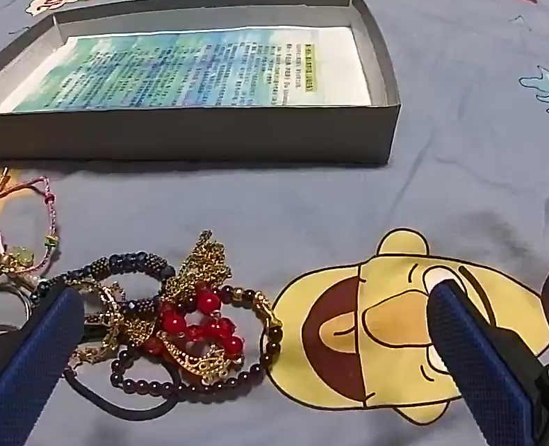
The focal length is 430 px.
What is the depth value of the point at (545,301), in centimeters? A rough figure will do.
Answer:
17 cm
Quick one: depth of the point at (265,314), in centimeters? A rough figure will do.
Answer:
18 cm
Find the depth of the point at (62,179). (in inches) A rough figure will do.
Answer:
9 in
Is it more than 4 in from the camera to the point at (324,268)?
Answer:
yes
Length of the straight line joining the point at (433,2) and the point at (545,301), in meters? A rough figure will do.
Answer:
0.37 m
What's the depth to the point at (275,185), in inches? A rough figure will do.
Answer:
8 in
